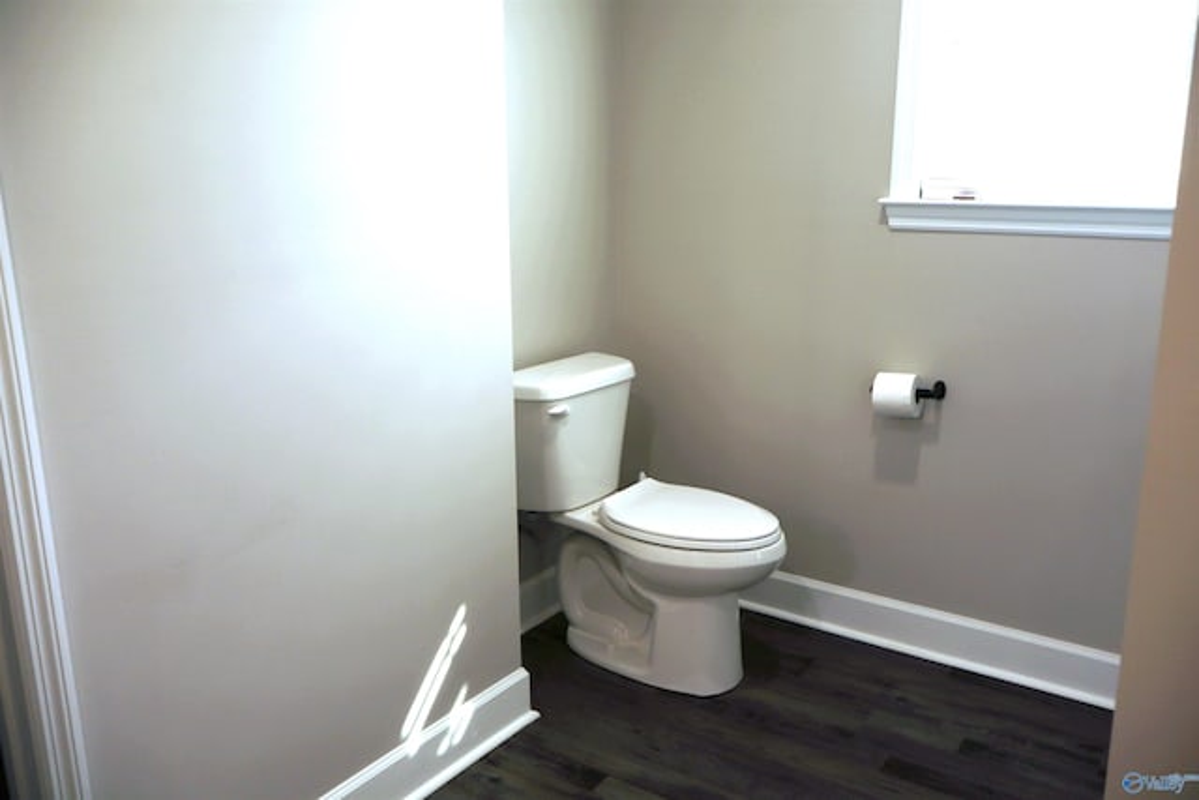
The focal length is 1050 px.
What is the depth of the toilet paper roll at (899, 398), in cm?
267.6
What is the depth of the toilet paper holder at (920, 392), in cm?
267.8
